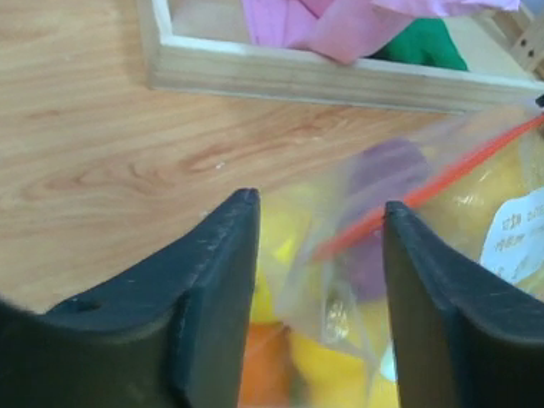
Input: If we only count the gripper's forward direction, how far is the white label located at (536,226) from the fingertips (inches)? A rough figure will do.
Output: Along the tool axis, the white label located at (536,226) sits beyond the tool tip by 2 inches.
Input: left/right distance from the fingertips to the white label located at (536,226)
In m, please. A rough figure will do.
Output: The left/right displacement of the white label located at (536,226) relative to the tool tip is 0.10 metres right.
